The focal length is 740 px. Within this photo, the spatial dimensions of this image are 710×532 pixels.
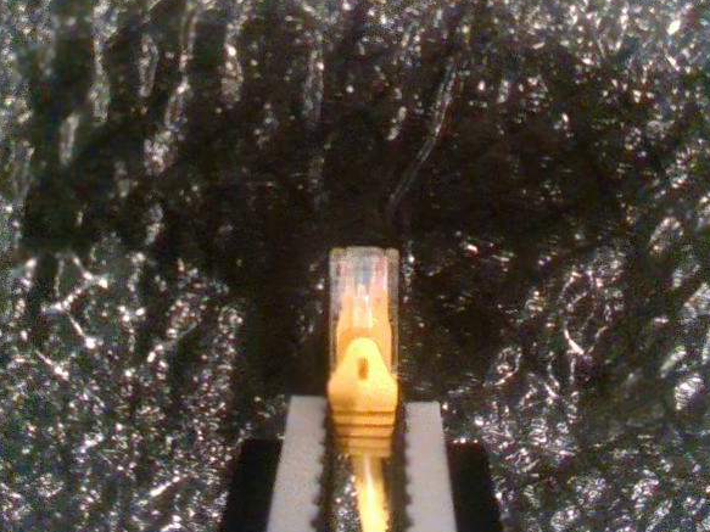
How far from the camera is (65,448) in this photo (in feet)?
0.48

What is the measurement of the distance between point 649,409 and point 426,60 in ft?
0.28

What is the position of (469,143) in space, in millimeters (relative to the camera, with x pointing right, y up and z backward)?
(19, 20, -121)

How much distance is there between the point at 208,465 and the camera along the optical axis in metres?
0.15

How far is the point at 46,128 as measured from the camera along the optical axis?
116mm

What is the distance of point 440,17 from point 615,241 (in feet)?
0.17

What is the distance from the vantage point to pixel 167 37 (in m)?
0.11

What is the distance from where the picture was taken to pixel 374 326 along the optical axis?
12.9cm

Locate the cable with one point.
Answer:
(370,446)

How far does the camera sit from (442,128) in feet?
0.39

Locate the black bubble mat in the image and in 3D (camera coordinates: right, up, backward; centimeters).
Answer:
(121,208), at (-3.8, 0.9, -12.3)

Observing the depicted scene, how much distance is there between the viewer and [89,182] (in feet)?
0.40

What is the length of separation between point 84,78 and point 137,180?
0.057 feet

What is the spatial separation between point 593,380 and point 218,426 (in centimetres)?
7.4

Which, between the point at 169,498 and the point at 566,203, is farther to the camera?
the point at 169,498

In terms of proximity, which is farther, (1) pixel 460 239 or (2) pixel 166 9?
(1) pixel 460 239

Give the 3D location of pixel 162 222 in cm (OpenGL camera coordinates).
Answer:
(-3.2, 0.7, -12.4)

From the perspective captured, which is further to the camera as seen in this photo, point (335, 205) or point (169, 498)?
point (169, 498)

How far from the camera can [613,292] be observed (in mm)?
137
